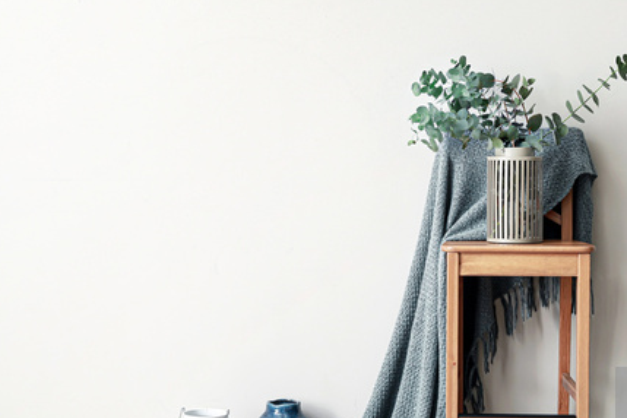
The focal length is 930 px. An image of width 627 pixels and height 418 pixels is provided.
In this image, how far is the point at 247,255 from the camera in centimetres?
239

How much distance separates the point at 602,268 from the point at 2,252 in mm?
1524

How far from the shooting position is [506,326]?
2.32m

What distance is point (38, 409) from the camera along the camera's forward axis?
8.04ft

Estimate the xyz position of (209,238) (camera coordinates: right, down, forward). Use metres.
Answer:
(-0.26, 0.08, 2.40)

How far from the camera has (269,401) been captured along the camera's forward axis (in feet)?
7.82

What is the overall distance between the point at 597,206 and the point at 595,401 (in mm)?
496

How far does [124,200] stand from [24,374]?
1.69 feet

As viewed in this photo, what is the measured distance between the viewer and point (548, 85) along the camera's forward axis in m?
2.29

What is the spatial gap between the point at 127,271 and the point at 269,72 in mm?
619

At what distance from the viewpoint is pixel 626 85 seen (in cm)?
228

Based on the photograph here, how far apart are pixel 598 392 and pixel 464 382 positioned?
1.15ft

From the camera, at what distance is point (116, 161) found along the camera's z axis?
240 centimetres

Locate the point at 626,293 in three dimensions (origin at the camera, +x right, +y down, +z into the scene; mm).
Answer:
(788, 212, 2310)

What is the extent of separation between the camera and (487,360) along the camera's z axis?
2.30 meters

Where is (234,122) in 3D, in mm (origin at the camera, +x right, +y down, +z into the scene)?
(-198, -219, 2374)

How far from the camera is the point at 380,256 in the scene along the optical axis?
7.73 ft

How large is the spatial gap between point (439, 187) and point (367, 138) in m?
0.24
